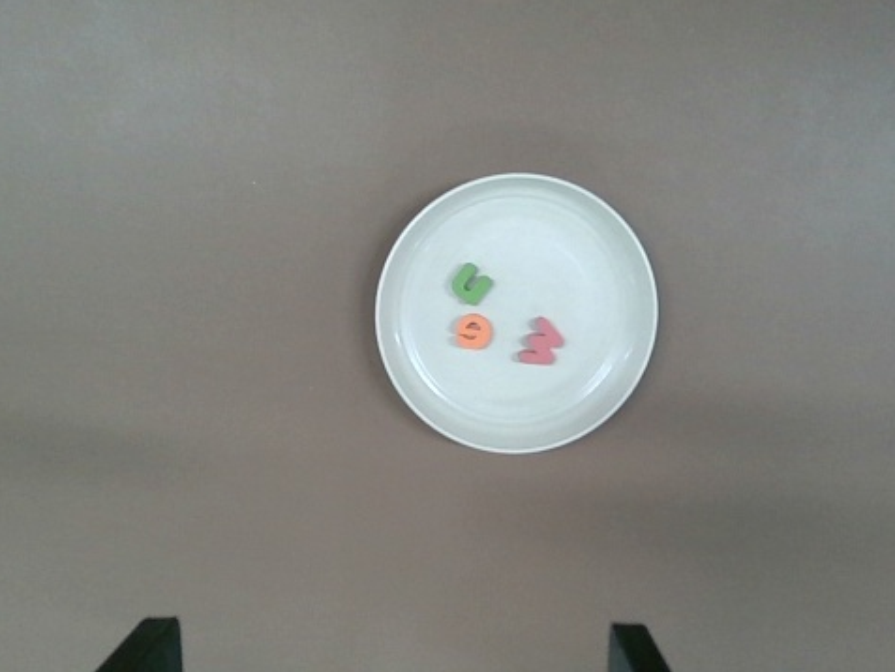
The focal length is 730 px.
- jaw tips to the plate near (563, 263) forward along the gripper's axis: 36.9 cm
- hand-cam up/down offset from the gripper's centerline to the plate near (563, 263): up 9.7 cm
- hand lateral shift for the plate near (563, 263): right 9.6 cm
